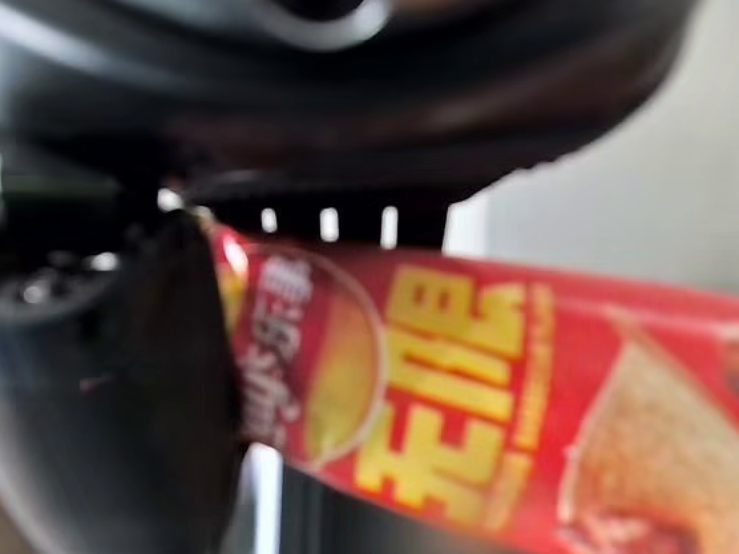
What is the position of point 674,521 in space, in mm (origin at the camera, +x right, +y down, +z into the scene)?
(59, 47, 79)

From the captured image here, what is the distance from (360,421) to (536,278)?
50 mm

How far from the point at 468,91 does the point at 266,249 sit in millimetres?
57

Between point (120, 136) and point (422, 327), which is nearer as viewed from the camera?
point (120, 136)

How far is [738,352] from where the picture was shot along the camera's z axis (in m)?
0.079

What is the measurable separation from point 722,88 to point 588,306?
0.734 ft

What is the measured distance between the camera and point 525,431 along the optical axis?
8.2 cm

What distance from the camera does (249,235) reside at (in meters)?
0.095

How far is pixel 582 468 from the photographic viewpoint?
0.081 meters

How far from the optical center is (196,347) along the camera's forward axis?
68 millimetres

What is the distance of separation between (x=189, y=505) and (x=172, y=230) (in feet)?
0.175

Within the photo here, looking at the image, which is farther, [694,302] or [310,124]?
[694,302]

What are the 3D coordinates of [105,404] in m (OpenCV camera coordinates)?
(-0.039, 0.019, 0.058)

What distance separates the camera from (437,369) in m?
0.085

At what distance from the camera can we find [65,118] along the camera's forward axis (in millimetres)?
50

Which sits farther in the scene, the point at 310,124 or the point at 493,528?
the point at 493,528

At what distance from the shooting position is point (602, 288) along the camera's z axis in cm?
8.9

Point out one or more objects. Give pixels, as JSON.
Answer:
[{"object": "red can", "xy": [489, 391]}]
